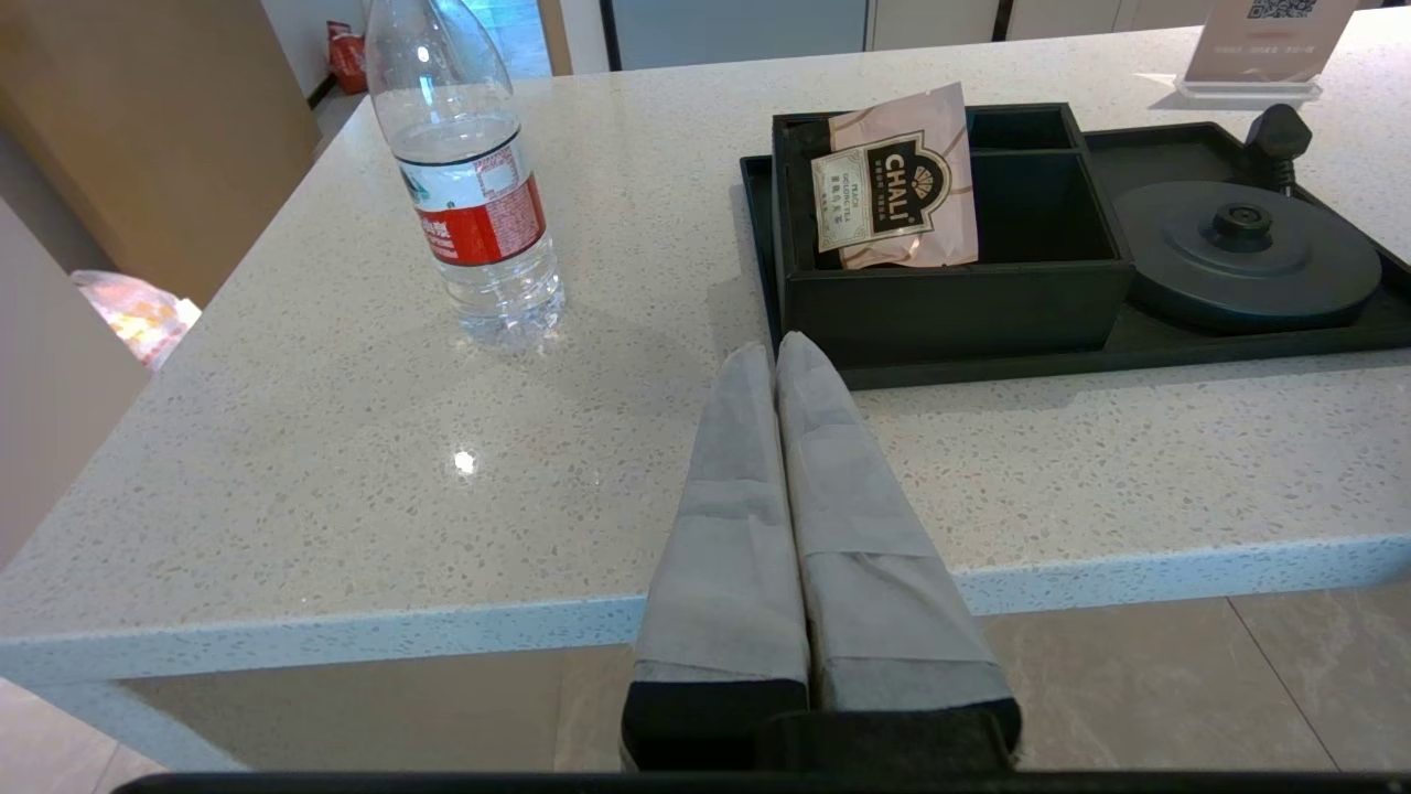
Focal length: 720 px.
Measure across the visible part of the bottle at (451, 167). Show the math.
Real size ≈ 5.8 cm
Edge pixels: (404, 180), (523, 148)
Apparent size = √((523 - 404)² + (180 - 148)²) = 123 px
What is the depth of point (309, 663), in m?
0.319
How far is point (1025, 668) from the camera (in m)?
1.180
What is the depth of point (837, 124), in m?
0.366
